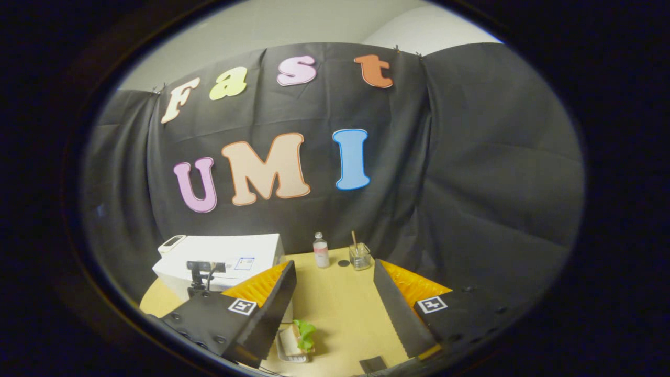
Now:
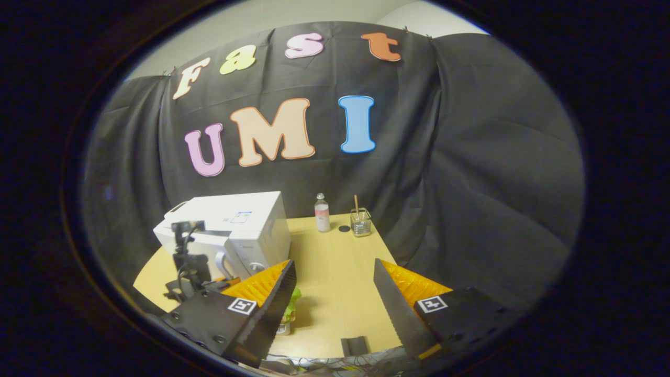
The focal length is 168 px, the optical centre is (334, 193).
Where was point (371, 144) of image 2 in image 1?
[366, 180]
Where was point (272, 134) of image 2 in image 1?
[266, 172]
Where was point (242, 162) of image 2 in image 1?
[235, 201]
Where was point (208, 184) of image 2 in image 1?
[201, 219]
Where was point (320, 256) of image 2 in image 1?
[325, 292]
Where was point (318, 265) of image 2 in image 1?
[324, 302]
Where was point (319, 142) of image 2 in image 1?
[314, 180]
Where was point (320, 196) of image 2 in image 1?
[318, 235]
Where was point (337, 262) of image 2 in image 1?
[343, 297]
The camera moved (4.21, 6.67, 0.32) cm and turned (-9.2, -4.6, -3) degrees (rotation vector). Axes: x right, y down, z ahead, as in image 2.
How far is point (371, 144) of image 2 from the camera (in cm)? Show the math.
Same point in image 1: (366, 180)
Lens distortion: too large to triangulate
Depth ≈ 72.0 cm
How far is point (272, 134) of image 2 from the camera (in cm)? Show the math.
Same point in image 1: (266, 172)
Lens distortion: too large to triangulate
Depth ≈ 65.5 cm
